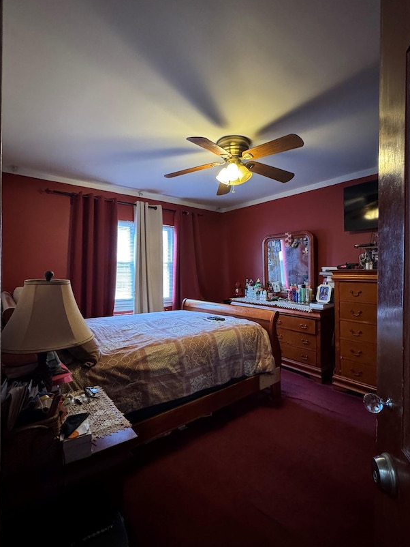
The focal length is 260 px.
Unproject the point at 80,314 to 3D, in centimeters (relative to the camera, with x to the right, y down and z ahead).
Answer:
(-59, 19, 125)

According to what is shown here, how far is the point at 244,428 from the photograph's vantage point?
7.02ft

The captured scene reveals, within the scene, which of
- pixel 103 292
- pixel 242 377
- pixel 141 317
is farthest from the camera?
pixel 103 292

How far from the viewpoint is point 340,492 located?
153 cm

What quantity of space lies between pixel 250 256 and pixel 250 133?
2.56m

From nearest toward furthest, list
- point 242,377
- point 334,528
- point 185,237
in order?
point 334,528 < point 242,377 < point 185,237

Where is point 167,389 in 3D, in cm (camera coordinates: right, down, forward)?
(-26, 82, 185)

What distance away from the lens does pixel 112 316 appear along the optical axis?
3.49 meters

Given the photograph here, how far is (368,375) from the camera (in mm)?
2584

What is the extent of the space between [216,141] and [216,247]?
2.69 m

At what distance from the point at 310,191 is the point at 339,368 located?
2.38m

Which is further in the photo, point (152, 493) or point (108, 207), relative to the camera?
point (108, 207)

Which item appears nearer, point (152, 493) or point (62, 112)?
point (152, 493)

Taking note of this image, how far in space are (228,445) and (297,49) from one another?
2.57 meters

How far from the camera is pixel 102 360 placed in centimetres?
170

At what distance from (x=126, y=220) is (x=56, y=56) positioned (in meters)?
2.54

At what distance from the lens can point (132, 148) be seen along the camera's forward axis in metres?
2.56

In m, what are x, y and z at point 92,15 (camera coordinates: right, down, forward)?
(-0.53, -1.21, 1.21)

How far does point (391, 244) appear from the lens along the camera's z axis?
58 cm

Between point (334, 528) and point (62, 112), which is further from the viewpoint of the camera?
point (62, 112)

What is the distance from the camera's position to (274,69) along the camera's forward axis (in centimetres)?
152

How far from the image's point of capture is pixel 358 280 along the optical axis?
2.65m

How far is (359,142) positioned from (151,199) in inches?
114
